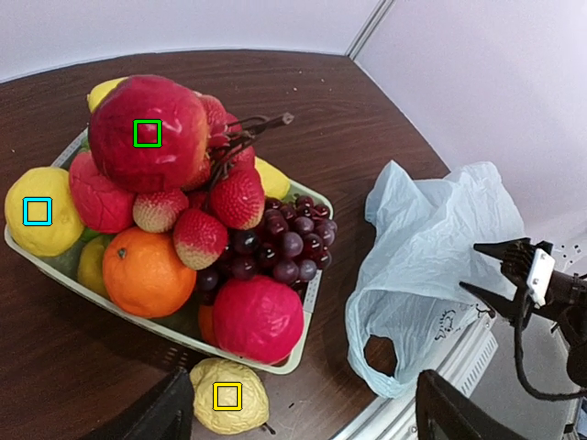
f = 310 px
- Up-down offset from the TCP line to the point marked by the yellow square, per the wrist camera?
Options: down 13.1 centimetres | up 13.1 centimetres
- down 13.1 centimetres
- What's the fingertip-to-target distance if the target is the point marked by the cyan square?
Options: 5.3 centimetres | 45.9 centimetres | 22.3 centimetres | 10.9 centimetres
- 22.3 centimetres
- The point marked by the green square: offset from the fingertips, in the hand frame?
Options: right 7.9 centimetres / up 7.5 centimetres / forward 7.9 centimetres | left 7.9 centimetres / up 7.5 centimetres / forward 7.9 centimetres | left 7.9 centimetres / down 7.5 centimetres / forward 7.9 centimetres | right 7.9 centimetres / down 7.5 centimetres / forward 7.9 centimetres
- left 7.9 centimetres / up 7.5 centimetres / forward 7.9 centimetres
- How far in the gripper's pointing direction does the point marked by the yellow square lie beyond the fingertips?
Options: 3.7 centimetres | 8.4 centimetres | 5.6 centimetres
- 8.4 centimetres
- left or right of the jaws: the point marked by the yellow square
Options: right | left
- left
